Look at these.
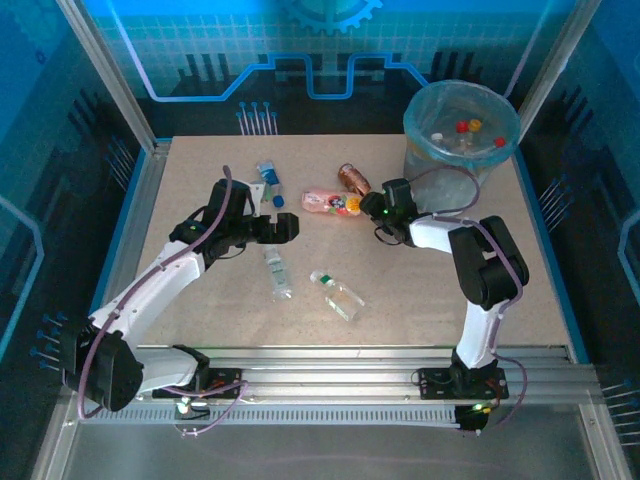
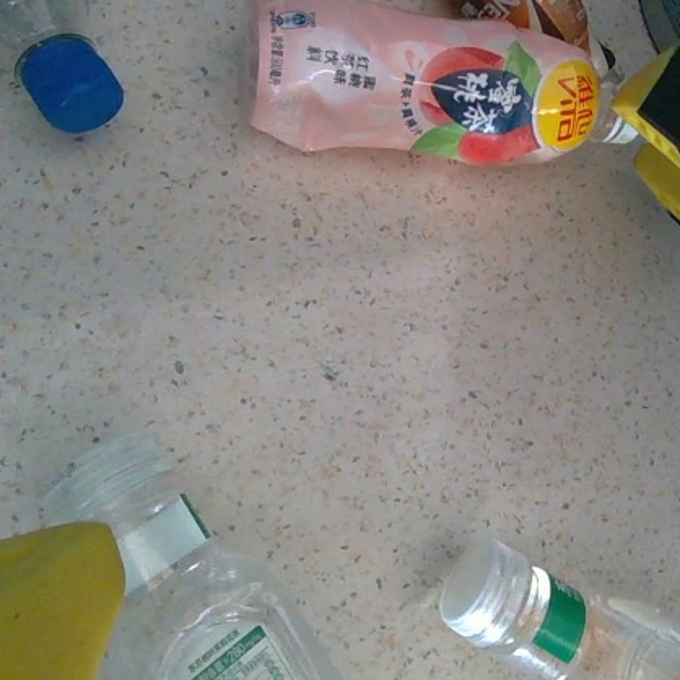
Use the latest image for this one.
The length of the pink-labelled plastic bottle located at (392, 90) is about 6.4 inches.
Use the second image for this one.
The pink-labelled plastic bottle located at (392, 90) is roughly 2.3 inches across.
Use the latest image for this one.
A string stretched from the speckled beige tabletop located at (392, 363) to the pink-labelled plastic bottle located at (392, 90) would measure 4.9 inches.
